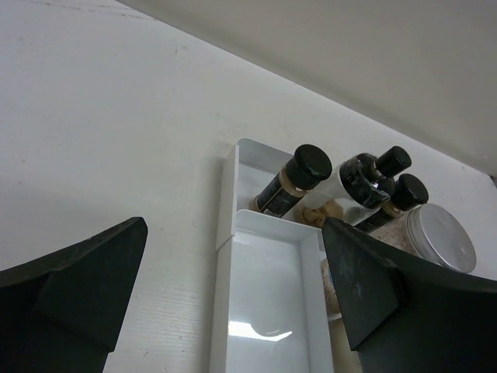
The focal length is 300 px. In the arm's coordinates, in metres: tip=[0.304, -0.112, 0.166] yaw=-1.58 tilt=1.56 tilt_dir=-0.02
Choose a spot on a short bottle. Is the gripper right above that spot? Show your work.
Short bottle: pixel (309, 167)
Spot straight below the gripper: (158, 311)
Error right in the image ≈ 0.094 m
Error up in the image ≈ 0.110 m
Image right, in the arm's axes = (cos(yaw), sin(yaw)) = (cos(-1.58), sin(-1.58)) = (-0.009, -1.000)
Image up, in the arm's axes = (-sin(yaw), cos(yaw)) = (1.000, -0.009)
Move = error right × image right + error up × image up = 0.094 × (-0.009, -1.000) + 0.110 × (1.000, -0.009) = (0.109, -0.095) m
New position = tip + move = (0.304, -0.112) + (0.109, -0.095) = (0.413, -0.207) m
Distance to move = √(0.109² + (-0.095)²) = 0.145 m
Lined up (within 0.02 m)? 0.145 ≥ 0.02, so no
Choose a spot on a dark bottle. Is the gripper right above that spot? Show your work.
Dark bottle: pixel (409, 194)
Spot straight below the gripper: (158, 311)
Error right in the image ≈ 0.231 m
Error up in the image ≈ 0.123 m
Image right, in the arm's axes = (cos(yaw), sin(yaw)) = (cos(-1.58), sin(-1.58)) = (-0.009, -1.000)
Image up, in the arm's axes = (-sin(yaw), cos(yaw)) = (1.000, -0.009)
Move = error right × image right + error up × image up = 0.231 × (-0.009, -1.000) + 0.123 × (1.000, -0.009) = (0.121, -0.232) m
New position = tip + move = (0.304, -0.112) + (0.121, -0.232) = (0.425, -0.344) m
Distance to move = √(0.121² + (-0.232)²) = 0.262 m
Lined up (within 0.02 m)? 0.262 ≥ 0.02, so no
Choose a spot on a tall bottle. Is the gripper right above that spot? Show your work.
Tall bottle: pixel (358, 186)
Spot straight below the gripper: (158, 311)
Error right in the image ≈ 0.157 m
Error up in the image ≈ 0.112 m
Image right, in the arm's axes = (cos(yaw), sin(yaw)) = (cos(-1.58), sin(-1.58)) = (-0.009, -1.000)
Image up, in the arm's axes = (-sin(yaw), cos(yaw)) = (1.000, -0.009)
Move = error right × image right + error up × image up = 0.157 × (-0.009, -1.000) + 0.112 × (1.000, -0.009) = (0.111, -0.158) m
New position = tip + move = (0.304, -0.112) + (0.111, -0.158) = (0.415, -0.270) m
Distance to move = √(0.111² + (-0.158)²) = 0.193 m
Lined up (within 0.02 m)? 0.193 ≥ 0.02, so no
